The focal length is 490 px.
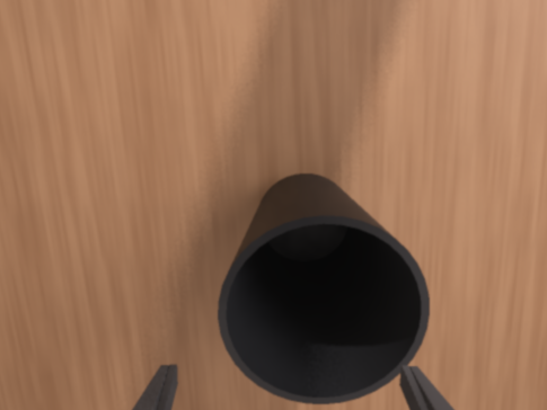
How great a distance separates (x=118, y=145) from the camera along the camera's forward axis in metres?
0.256

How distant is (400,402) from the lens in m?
0.308

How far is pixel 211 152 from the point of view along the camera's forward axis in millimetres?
257

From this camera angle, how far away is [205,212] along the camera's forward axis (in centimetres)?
26.8

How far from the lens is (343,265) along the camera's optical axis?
254 millimetres

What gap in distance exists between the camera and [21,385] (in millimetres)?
303

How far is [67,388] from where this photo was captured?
303mm

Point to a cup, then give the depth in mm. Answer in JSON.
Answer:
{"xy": [320, 296], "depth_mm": 242}

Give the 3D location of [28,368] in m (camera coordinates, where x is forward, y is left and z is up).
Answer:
(0.299, 0.148, -0.099)

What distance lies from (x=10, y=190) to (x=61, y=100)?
5.9cm

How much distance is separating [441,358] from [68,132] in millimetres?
250

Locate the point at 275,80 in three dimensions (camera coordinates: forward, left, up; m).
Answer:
(0.246, -0.001, 0.064)

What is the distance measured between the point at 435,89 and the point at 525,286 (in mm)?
128

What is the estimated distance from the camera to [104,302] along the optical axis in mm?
285
